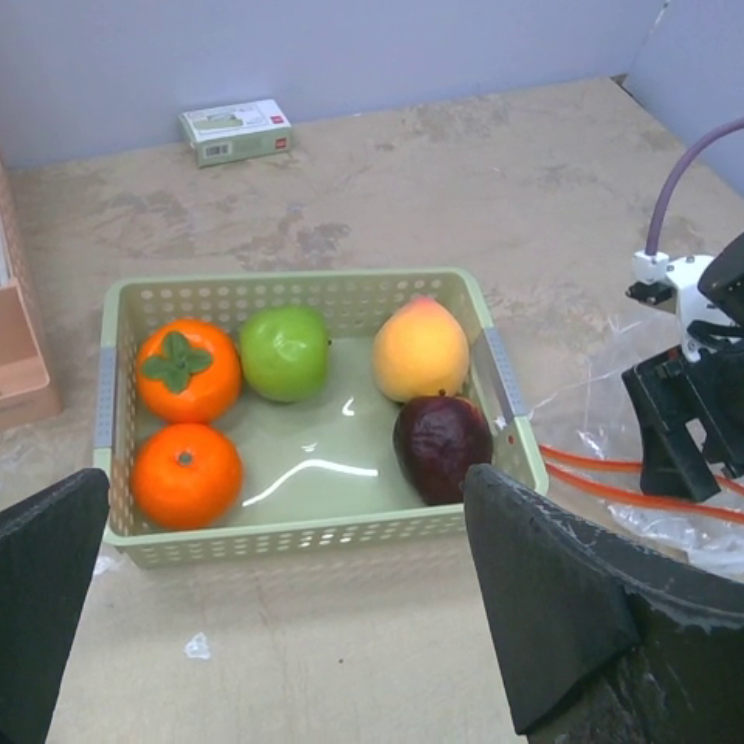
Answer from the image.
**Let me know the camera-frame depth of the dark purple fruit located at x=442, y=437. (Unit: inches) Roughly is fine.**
17 inches

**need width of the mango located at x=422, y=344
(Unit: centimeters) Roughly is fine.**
7 centimeters

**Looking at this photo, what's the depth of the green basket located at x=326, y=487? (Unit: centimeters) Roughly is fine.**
47 centimeters

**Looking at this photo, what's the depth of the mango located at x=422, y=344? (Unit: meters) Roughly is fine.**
0.46 meters

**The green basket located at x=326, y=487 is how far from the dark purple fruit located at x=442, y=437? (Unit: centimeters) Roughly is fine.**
10 centimeters

